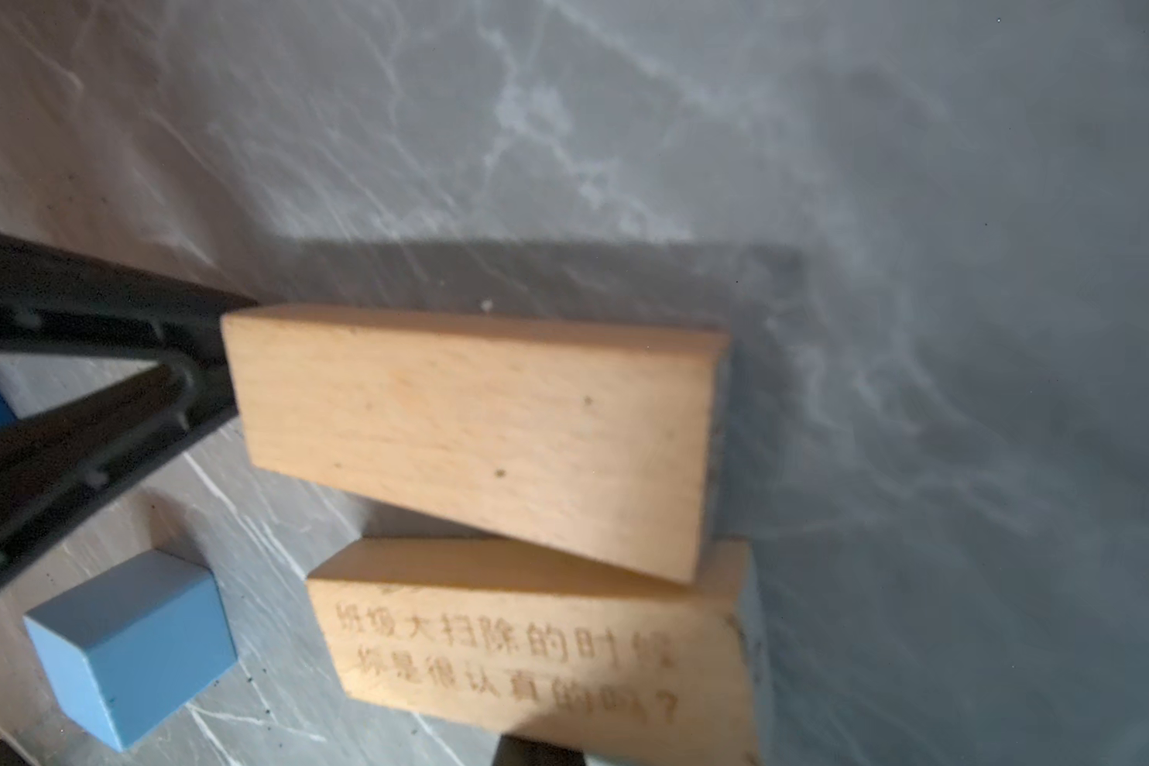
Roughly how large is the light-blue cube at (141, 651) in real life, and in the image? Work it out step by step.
Real span ≈ 3.9 cm
Edges: (102, 573), (172, 713)
Span in the image = sqrt((172 - 102)^2 + (713 - 573)^2) = 157 px
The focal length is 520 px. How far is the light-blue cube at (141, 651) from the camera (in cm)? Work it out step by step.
Distance = focal length * real span / span in the image = 520 * 3.9 / 157 = 12.9 cm
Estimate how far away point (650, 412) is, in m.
0.05
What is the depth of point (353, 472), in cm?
7.8
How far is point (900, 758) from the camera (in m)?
0.07
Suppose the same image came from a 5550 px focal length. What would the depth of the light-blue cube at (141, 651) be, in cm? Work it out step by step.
Distance = focal length * real span / span in the image = 5550 * 3.9 / 157 = 137.9 cm
